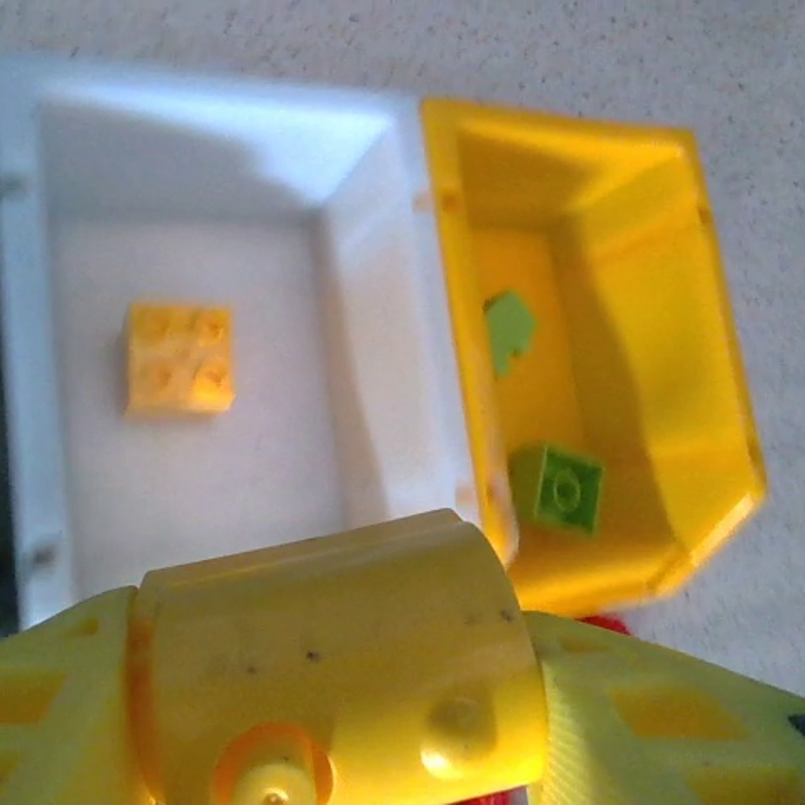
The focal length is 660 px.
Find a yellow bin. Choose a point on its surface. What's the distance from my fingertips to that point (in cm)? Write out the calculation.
Where the fingertips would meet: at (339, 641), depth ≈ 9.3 cm
Yellow bin: at (582, 217), depth ≈ 28.5 cm
Forward = object depth − fingertip depth = 28.5 − 9.3 = 19.2 cm
Right of the fingertips ≈ 10.9 cm
Down from the fingertips ≈ -11.5 cm
Straight-line distance = √(forward² + right² + down²) = √(19.2² + 10.9² + (-11.5)²) = 24.9 cm
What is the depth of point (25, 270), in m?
0.15
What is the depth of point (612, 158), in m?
0.24
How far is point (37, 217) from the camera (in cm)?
15.7
